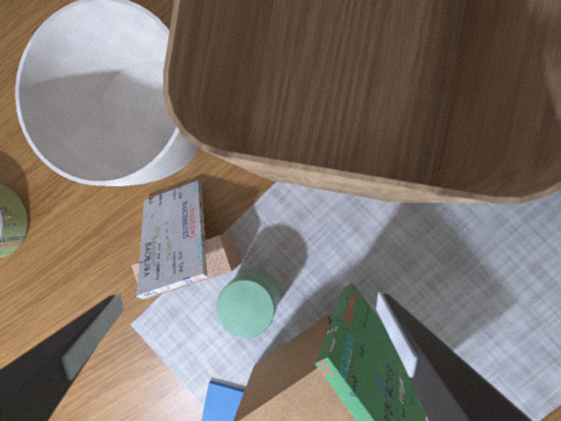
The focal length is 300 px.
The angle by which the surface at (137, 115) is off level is 0 deg.
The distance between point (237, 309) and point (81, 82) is 26.7 cm.
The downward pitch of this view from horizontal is 83 deg.
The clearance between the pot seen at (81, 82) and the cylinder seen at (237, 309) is 11.3 cm.
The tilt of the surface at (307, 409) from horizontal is 0 deg.
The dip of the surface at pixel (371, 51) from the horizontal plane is 0 deg.
